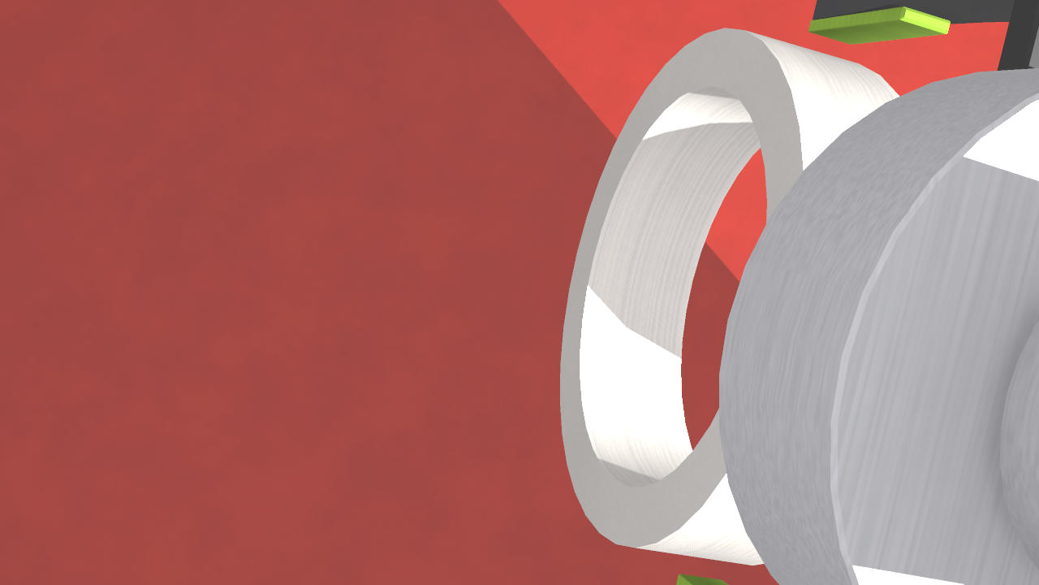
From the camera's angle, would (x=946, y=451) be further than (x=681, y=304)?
No

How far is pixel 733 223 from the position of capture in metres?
1.16

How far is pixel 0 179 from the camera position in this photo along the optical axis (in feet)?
3.82

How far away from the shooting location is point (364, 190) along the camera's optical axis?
3.814ft

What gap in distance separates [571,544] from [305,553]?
224mm

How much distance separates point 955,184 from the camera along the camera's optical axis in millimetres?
135

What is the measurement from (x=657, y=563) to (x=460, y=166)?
38.4cm

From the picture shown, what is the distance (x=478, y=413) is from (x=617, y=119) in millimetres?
291

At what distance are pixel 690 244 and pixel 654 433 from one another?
0.04 metres

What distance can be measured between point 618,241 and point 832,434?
151 millimetres

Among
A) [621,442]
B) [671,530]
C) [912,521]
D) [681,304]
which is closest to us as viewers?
[912,521]

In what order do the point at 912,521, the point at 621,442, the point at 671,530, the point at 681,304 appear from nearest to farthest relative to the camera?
the point at 912,521, the point at 671,530, the point at 621,442, the point at 681,304

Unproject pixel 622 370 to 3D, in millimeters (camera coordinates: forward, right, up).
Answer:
(281, 22, -17)

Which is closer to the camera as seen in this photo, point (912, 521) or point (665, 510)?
point (912, 521)

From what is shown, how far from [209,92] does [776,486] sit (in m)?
1.09

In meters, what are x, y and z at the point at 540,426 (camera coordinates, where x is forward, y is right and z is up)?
(1.124, 0.018, -0.114)

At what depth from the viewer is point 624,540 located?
23.9 cm

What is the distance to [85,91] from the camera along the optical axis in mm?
1179

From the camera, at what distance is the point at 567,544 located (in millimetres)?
1106

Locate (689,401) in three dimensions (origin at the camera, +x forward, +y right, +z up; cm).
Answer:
(112.9, 14.6, -9.4)

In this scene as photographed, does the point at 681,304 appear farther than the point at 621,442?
Yes

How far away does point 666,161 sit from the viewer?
27.5 centimetres

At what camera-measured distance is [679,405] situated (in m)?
0.28
